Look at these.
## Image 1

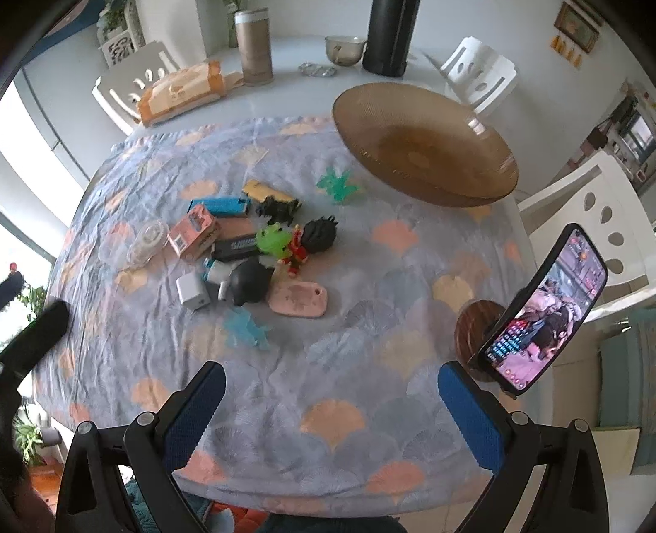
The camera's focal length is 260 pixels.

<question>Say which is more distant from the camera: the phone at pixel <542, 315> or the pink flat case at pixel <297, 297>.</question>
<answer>The pink flat case, by depth.</answer>
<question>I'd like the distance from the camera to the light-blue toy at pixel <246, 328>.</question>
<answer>Maybe 21.9 cm.</answer>
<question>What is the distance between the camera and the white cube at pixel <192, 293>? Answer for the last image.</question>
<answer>I'd say 21.9 cm.</answer>
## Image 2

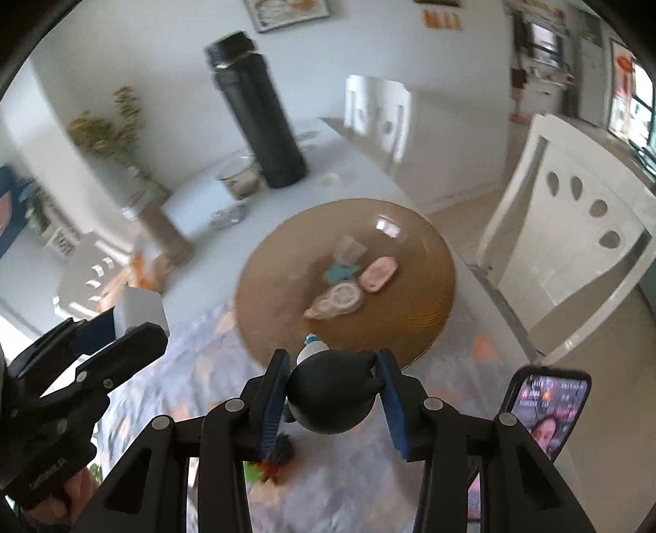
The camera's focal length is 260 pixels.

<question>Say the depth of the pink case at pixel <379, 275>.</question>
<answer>Maybe 34.0 cm.</answer>
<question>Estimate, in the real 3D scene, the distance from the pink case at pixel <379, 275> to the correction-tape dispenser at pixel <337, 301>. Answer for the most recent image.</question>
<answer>Somewhere around 6.6 cm.</answer>
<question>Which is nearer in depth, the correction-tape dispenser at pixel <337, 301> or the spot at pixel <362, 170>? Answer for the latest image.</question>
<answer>It's the correction-tape dispenser at pixel <337, 301>.</answer>
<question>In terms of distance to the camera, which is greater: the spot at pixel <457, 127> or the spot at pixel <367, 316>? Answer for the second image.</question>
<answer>The spot at pixel <457, 127> sits farther back.</answer>
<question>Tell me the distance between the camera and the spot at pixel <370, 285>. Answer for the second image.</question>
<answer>That's 34.0 cm.</answer>
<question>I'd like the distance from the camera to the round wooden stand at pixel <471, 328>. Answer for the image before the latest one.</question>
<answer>I'd say 23.2 cm.</answer>
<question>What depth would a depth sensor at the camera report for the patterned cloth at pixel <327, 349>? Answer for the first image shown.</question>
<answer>Around 22.7 cm.</answer>
